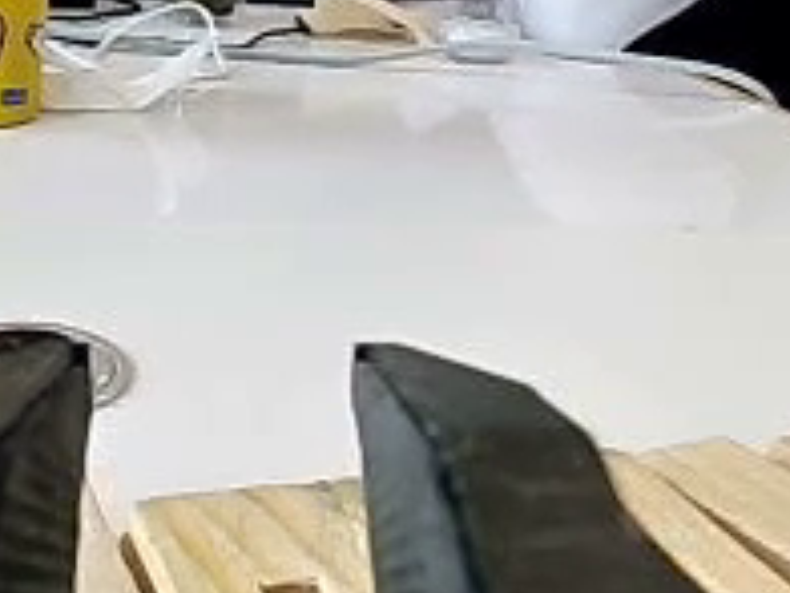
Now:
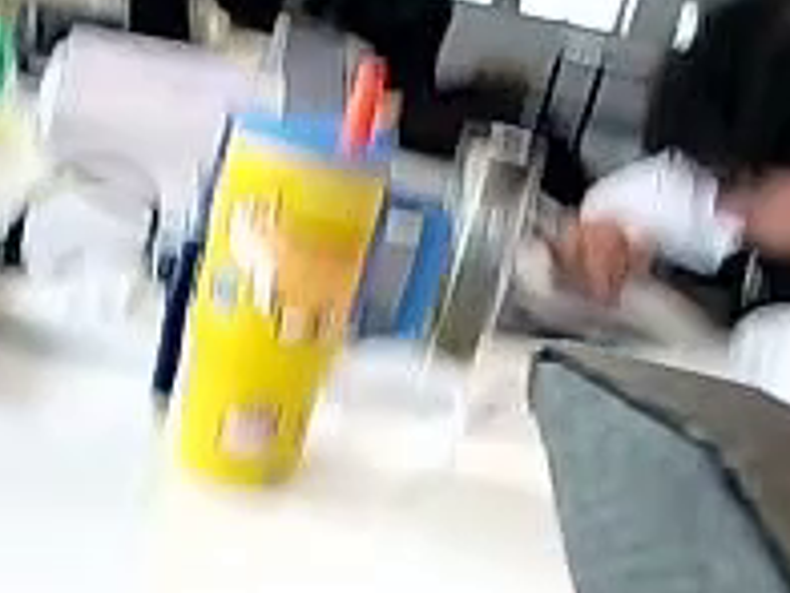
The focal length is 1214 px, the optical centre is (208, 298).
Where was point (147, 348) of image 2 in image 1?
out of view
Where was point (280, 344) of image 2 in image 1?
out of view
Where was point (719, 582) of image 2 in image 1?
on the gripper
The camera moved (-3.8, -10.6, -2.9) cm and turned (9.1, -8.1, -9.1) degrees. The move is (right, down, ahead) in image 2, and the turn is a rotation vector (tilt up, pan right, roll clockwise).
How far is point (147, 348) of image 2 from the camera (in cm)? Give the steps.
Match in image 1: out of view, so can't triangulate
Depth ≈ 81.1 cm
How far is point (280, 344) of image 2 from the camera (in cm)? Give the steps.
Match in image 1: out of view, so can't triangulate
Depth ≈ 61.8 cm
